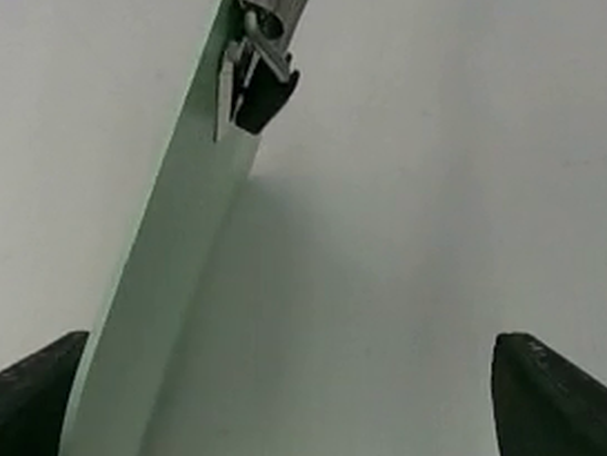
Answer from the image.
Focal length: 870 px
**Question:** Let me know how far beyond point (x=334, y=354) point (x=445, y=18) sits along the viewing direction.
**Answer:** 10.2 cm.

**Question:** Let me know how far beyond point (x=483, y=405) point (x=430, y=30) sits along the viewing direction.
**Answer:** 11.4 cm.

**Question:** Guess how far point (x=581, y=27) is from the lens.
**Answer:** 49.5 cm.

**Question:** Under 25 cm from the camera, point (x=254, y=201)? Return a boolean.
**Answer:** False

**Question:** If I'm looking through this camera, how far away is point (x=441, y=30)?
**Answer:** 49.9 cm.

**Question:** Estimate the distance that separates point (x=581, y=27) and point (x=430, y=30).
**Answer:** 8.7 cm.

